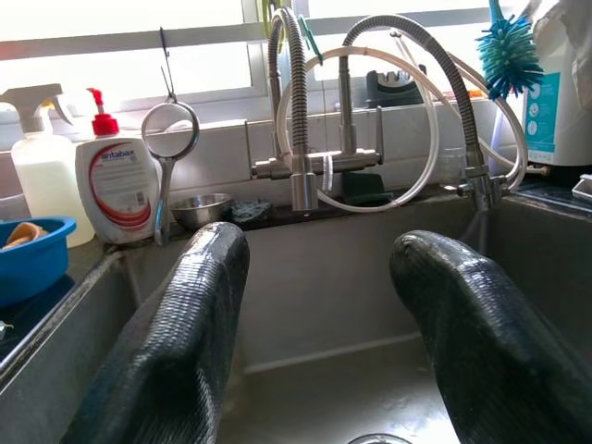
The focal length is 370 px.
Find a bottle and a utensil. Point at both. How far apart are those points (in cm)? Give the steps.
Bottle: pixel (43, 156), depth ≈ 45.9 cm
Utensil: pixel (196, 212), depth ≈ 48.2 cm
Gap across the image ≈ 19.8 cm
Depth gap = 48.2 - 45.9 = 2.3 cm
Total distance = √(gap across the image² + depth gap²) = √(19.8² + 2.3²) = 19.9 cm
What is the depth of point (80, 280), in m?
0.372
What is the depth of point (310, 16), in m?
0.594
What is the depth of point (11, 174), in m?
0.466
